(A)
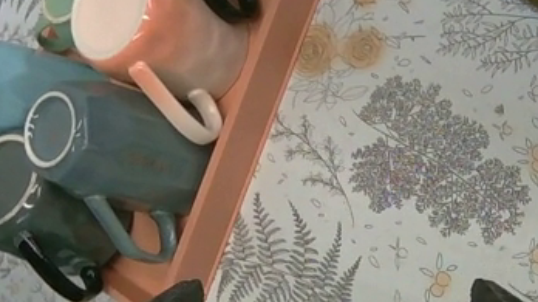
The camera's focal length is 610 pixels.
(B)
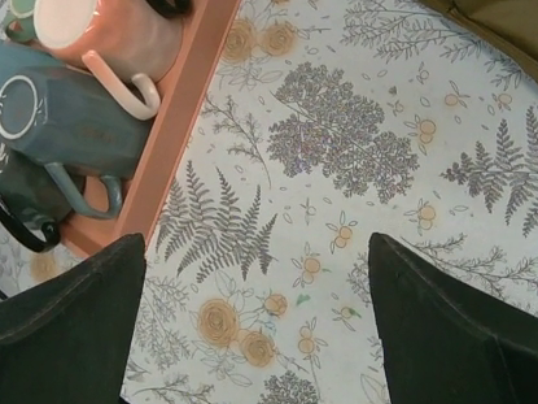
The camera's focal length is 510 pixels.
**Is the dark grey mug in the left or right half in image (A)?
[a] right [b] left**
b

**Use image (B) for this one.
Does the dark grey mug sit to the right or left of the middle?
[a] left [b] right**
a

